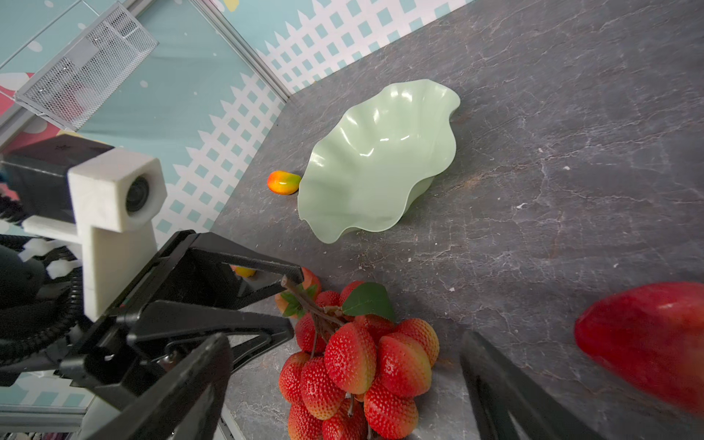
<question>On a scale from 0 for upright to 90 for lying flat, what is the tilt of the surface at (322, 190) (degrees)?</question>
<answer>33</answer>
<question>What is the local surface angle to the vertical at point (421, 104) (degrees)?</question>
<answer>38</answer>
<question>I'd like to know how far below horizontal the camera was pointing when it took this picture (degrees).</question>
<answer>41</answer>
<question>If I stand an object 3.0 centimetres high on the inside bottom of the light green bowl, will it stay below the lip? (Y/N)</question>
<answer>Y</answer>
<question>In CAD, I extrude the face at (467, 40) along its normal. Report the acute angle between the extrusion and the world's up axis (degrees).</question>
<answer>0</answer>
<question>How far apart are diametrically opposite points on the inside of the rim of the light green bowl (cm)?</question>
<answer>20.7</answer>
